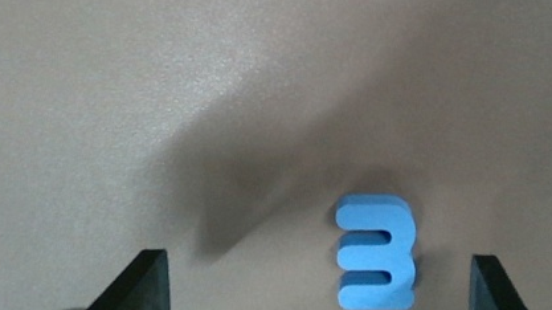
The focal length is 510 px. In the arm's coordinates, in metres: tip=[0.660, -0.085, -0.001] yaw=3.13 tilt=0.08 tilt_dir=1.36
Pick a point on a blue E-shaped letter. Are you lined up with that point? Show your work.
Blue E-shaped letter: pixel (376, 248)
Where the gripper would land: (320, 273)
Offset right in the image ~ 0.019 m
Offset up in the image ~ 0.012 m
Image right, in the arm's axes = (cos(yaw), sin(yaw)) = (cos(3.13), sin(3.13)) = (-1.000, 0.012)
Image up, in the arm's axes = (-sin(yaw), cos(yaw)) = (-0.012, -1.000)
Move = offset right * image right + offset up * image up = 0.019 * (-1.000, 0.012) + 0.012 * (-0.012, -1.000) = (-0.019, -0.012) m
New position = tip + move = (0.660, -0.085) + (-0.019, -0.012) = (0.641, -0.097) m
Distance to move = sqrt((-0.019)**2 + (-0.012)**2) = 0.022 m
Lined up (within 0.02 m)? 0.022 >= 0.02, so no
